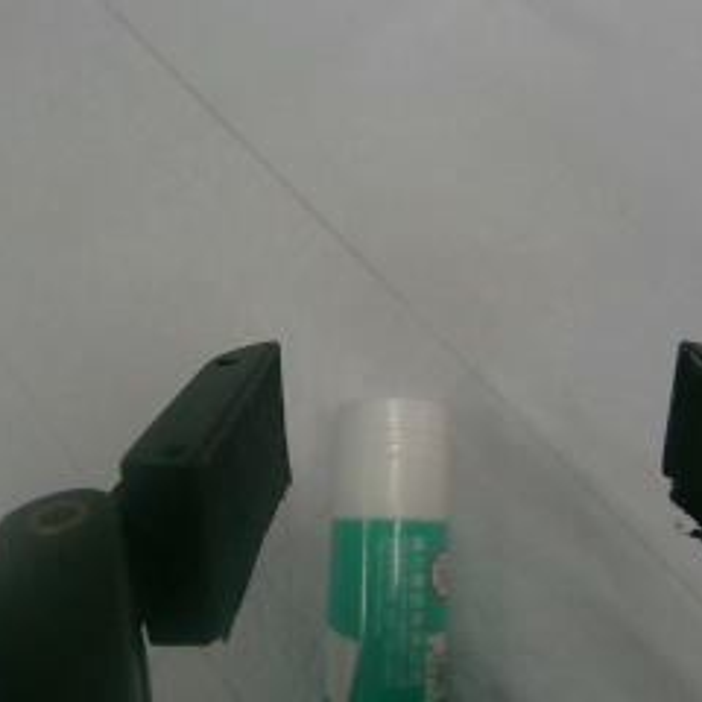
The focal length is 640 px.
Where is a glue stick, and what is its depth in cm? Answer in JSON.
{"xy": [387, 527], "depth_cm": 12.7}
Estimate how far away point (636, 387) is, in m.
0.16
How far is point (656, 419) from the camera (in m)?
0.15
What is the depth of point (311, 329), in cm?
16.9
